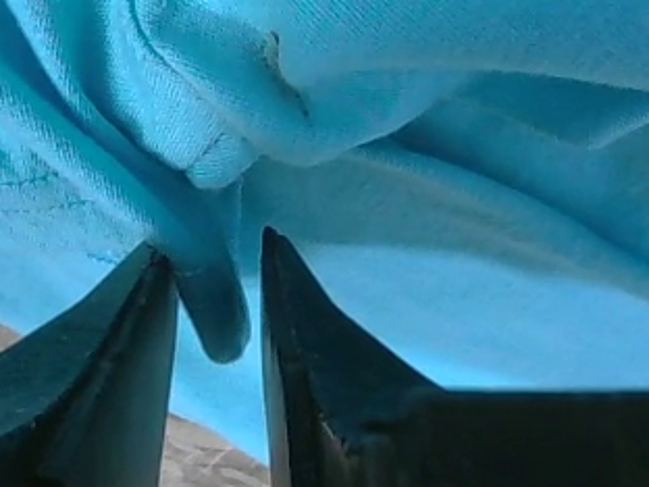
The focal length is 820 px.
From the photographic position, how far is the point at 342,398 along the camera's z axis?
79 millimetres

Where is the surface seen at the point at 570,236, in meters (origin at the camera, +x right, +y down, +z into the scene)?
(0.039, -0.002, 0.136)

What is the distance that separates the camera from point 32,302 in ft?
0.62

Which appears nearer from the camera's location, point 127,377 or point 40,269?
point 127,377

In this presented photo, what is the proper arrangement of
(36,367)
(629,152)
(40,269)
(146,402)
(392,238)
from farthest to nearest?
(40,269) > (392,238) > (629,152) > (146,402) > (36,367)

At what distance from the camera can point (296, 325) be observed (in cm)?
9.9

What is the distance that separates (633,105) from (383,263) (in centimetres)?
5.7

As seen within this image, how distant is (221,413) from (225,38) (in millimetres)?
121

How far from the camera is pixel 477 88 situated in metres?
0.12

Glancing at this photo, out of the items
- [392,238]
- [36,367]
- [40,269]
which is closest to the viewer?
[36,367]

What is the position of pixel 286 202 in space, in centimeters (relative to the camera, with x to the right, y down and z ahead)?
(-0.7, -0.7, 14.8)

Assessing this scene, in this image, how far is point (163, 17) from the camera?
10.6 cm

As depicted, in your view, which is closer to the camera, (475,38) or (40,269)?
(475,38)

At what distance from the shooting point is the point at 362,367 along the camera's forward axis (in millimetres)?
88

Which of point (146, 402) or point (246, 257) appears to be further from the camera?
point (246, 257)

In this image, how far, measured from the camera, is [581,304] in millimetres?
150

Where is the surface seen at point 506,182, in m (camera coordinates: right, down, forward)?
(0.029, -0.010, 0.135)

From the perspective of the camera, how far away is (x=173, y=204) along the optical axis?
0.436 ft

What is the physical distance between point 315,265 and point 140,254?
4.2 cm

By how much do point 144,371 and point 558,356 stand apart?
0.09m

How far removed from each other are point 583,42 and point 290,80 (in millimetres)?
37

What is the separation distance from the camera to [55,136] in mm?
121

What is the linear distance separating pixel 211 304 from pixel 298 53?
2.32 inches
